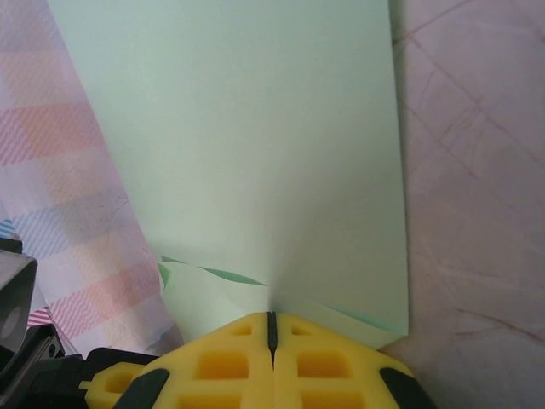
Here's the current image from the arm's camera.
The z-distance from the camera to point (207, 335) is 0.08 m.
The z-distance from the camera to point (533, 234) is 0.04 m.
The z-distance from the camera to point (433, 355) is 0.06 m.
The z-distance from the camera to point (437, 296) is 0.06 m.
